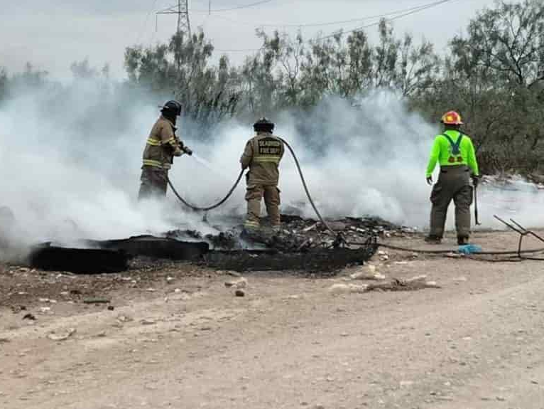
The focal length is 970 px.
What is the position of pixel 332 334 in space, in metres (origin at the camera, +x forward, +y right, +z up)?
(7.74, 0.46, -1.00)

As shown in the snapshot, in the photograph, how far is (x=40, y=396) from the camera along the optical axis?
19.2ft

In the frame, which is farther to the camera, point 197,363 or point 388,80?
point 388,80

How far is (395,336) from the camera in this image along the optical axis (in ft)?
25.0

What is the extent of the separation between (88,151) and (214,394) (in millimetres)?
12297

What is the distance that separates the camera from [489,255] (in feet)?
42.8

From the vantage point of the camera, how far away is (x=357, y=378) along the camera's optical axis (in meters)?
6.27

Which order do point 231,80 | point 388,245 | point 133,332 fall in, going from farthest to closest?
point 231,80 → point 388,245 → point 133,332

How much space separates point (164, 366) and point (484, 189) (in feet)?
52.6

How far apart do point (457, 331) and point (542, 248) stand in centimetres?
613

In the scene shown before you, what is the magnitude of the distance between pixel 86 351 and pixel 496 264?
656 cm

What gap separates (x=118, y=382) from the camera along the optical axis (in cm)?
620

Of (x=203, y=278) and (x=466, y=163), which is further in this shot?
(x=466, y=163)

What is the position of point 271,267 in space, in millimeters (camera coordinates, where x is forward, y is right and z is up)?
(11630, -13, -733)

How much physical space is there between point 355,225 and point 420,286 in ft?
18.5

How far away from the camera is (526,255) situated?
13024 millimetres

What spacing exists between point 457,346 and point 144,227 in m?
7.01

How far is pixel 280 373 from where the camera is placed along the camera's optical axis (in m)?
6.43

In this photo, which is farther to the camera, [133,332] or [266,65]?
[266,65]

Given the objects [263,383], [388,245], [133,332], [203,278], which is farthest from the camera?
[388,245]

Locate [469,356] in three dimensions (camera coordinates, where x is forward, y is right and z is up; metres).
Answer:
(6.97, 1.35, -1.03)

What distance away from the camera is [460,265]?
12.3 metres

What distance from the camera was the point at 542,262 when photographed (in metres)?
12.2
